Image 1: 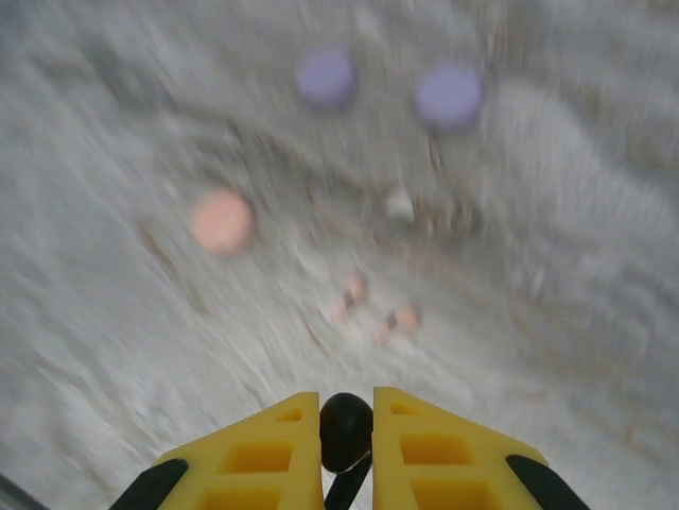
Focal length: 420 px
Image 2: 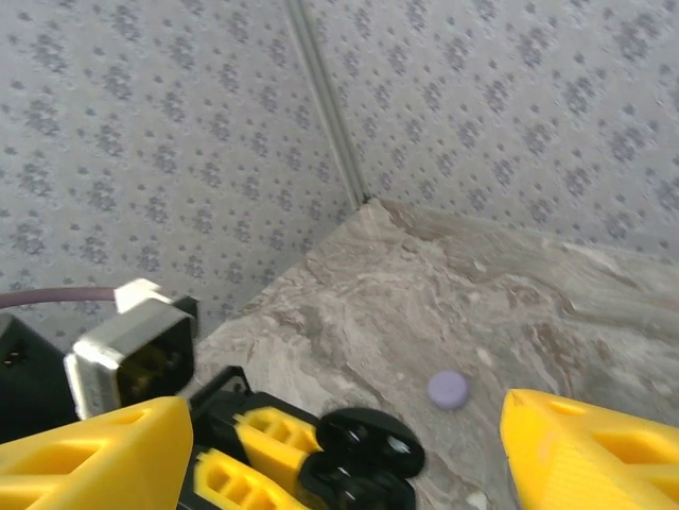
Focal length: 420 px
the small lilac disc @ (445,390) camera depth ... 50.5cm
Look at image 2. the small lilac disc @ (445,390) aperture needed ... 4.8cm
